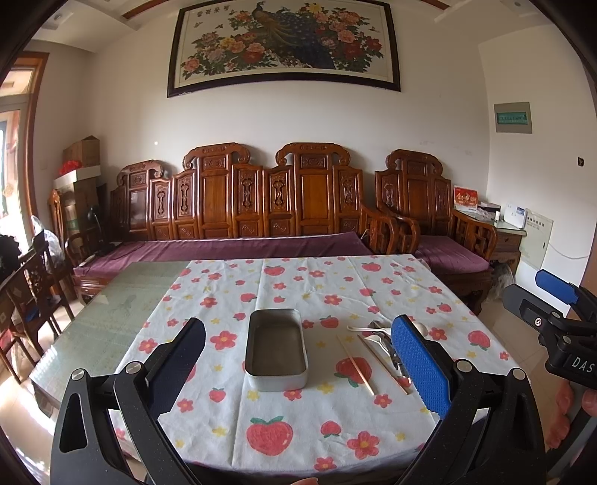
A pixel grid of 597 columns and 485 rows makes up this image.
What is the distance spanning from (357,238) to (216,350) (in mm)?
1195

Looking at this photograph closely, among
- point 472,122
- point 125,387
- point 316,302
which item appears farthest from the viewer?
point 472,122

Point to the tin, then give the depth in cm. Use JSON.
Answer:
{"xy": [276, 350], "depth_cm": 49.9}

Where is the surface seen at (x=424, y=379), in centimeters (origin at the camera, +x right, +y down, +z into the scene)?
(5.1, 5.1, 7.2)

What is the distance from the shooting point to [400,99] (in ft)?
4.454

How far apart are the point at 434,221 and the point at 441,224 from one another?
7.7 centimetres

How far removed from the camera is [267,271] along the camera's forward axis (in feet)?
2.851

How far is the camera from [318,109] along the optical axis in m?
1.408

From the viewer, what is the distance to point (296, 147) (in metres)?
1.472

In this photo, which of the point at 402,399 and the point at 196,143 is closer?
the point at 402,399

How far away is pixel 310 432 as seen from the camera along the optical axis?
1.012ft

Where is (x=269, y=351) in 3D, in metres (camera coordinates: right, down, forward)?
(-0.066, 0.226, 0.494)

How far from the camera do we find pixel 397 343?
0.333 feet

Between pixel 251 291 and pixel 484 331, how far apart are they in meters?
0.754

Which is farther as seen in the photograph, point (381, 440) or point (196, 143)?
point (196, 143)

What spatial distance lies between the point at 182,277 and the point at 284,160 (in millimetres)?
1074

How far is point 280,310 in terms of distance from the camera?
564 mm

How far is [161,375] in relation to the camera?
65 millimetres
